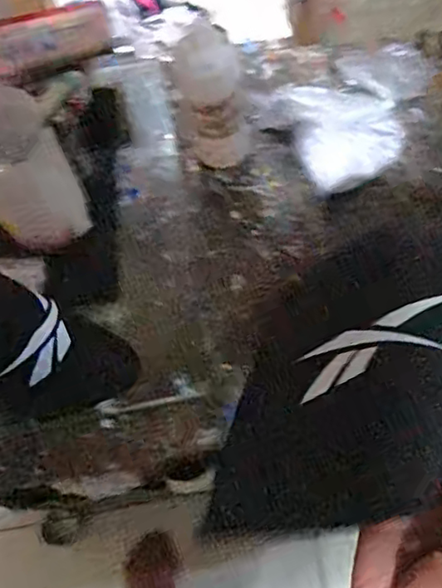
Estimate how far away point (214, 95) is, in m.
0.803
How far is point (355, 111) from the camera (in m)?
0.900
